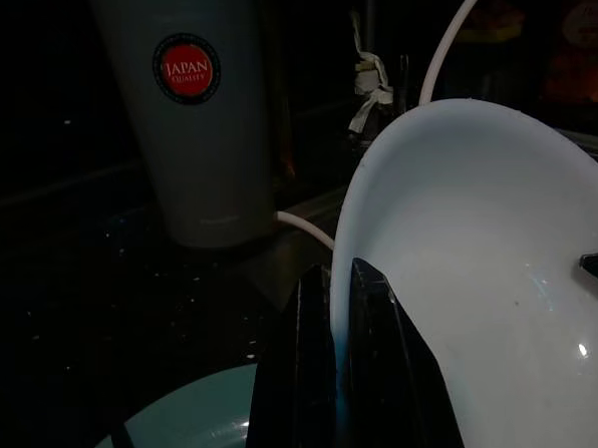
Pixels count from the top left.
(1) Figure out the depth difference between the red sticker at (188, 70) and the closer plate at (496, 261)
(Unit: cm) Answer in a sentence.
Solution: The difference in camera distance, the red sticker at (188, 70) minus the plate at (496, 261), is 14.5 cm.
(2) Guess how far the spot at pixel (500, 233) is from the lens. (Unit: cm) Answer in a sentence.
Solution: The z-distance from the camera to the spot at pixel (500, 233) is 15.1 cm.
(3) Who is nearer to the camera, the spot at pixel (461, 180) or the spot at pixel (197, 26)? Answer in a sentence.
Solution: Of the two, the spot at pixel (461, 180) and the spot at pixel (197, 26), the one nearest the camera is the spot at pixel (461, 180).
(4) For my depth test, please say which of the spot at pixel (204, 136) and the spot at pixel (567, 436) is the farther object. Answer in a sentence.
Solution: Of the spot at pixel (204, 136) and the spot at pixel (567, 436), the one with the larger depth is the spot at pixel (204, 136).
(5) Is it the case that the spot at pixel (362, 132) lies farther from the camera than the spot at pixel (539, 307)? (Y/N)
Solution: Y
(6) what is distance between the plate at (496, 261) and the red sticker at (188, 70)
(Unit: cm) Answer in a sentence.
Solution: The distance of the plate at (496, 261) from the red sticker at (188, 70) is about 24.4 cm.
